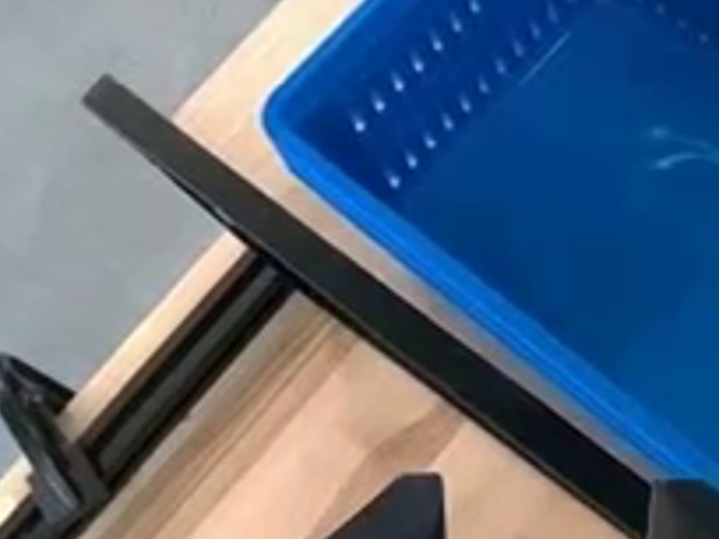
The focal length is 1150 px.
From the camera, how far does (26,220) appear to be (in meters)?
1.64

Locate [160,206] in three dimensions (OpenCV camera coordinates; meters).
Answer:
(-0.265, -0.083, 1.588)

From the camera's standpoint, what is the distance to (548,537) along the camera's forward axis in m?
0.43

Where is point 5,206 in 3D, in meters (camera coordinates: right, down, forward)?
(-0.492, -0.086, 1.659)

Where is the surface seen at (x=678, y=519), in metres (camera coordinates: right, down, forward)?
(0.027, 0.021, 0.092)

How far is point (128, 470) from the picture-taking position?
0.48 meters

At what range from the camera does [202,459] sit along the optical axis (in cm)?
47.9

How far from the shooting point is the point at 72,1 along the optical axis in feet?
5.83

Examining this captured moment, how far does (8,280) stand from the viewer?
1608mm

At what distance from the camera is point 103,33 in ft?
5.69

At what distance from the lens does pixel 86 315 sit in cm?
155.1

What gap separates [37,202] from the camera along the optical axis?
5.405ft
